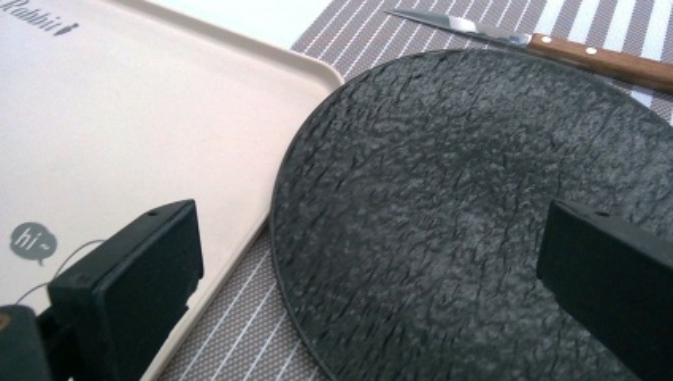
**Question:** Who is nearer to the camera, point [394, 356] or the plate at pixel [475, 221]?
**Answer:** Looks like point [394, 356].

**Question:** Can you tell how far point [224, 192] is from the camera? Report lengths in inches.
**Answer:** Somewhere near 7.9 inches.

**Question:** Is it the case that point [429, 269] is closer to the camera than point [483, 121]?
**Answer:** Yep

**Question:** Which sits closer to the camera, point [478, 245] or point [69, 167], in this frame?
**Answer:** point [478, 245]

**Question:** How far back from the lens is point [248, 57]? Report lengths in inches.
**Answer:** Around 9.9 inches.

